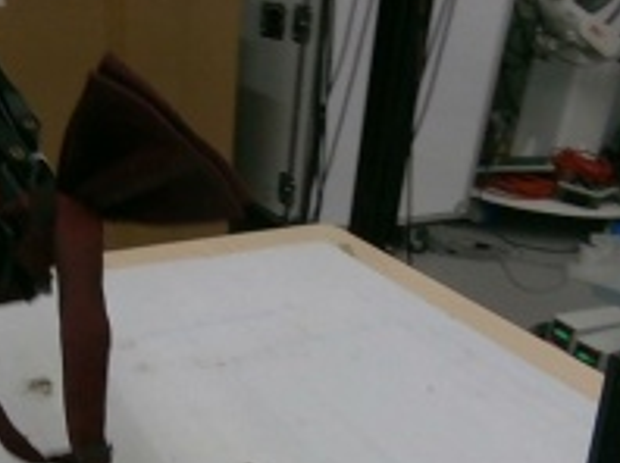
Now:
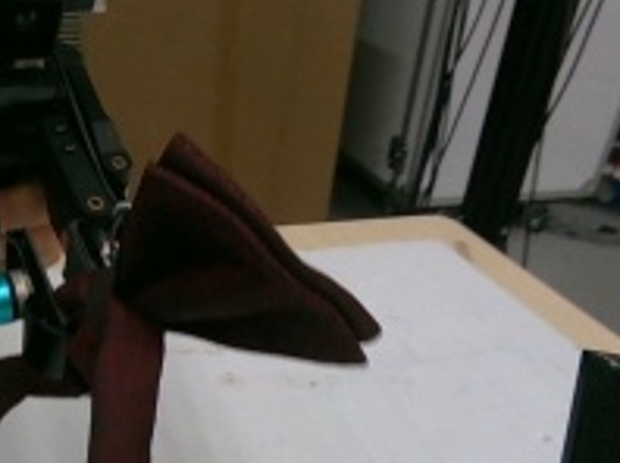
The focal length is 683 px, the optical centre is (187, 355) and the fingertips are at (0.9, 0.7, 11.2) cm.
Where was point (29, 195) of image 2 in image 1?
out of view
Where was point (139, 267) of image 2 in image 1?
[78, 163]
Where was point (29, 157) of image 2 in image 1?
out of view
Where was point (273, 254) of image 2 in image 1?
[183, 134]
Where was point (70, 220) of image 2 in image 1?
out of view
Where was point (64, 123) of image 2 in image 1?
out of view
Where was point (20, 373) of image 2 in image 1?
out of view
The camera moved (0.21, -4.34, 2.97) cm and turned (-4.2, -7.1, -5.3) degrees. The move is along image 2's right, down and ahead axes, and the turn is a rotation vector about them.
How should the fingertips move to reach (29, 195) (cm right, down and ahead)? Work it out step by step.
Match in image 1: out of view, so can't triangulate
Depth ≈ 24.7 cm
Right of the camera = (x - centre x) × depth / focal length = (29 - 187) × 24.7 / 683 = -5.7 cm
Down from the camera = (y - centre y) × depth / focal length = (195 - 355) × 24.7 / 683 = -5.8 cm
Offset = (right, down, depth) - fingertips = (-5.7, -5.8, 24.7) - (0.9, 0.7, 11.2) = (-6.6, -6.5, 13.5) cm
If I closed now, would that point be between the fingertips? no
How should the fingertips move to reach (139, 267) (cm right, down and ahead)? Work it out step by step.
Match in image 1: (78, 163)
Lens distortion: small
Without the rotation = (78, 163) rotated by (4.2, 7.1, 5.3) degrees = (183, 105)
Disparity in y = 105 - 267 = -162 px
Pixels from centre = 105 - 355 = -250 px
Depth = (focal length × move down - pixels from centre × move ahead) / disparity = (683 × (-4.34) - (-250) × 2.97) / (-162) = (-2964.22 - (-742.5)) / (-162) = -2221.72 / (-162) = 13.7 cm
Right of the camera = (x - centre x) × depth / focal length = (139 - 187) × 13.7 / 683 = -1.0 cm
Down from the camera = (y - centre y) × depth / focal length = (267 - 355) × 13.7 / 683 = -1.8 cm
Offset = (right, down, depth) - fingertips = (-1.0, -1.8, 13.7) - (0.9, 0.7, 11.2) = (-1.9, -2.5, 2.5) cm
If I closed now, would that point be between the fingertips? no
